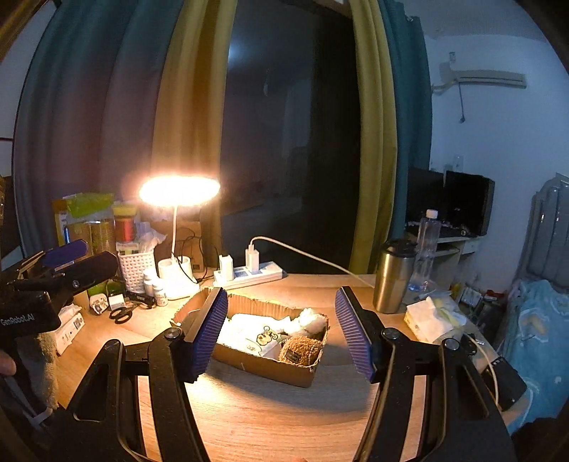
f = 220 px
The depth of the spot at pixel (192, 303) is 394 millimeters.
The estimated depth of the spot at pixel (141, 192) from the camera is 315 millimeters.
Between the spot at pixel (129, 173) and the spot at pixel (202, 363), the more distant from the lens is the spot at pixel (129, 173).
The distance from the spot at pixel (368, 291) to the spot at pixel (328, 238) is 546 millimeters.
The spot at pixel (368, 291) has a depth from the camera of 557 millimeters.
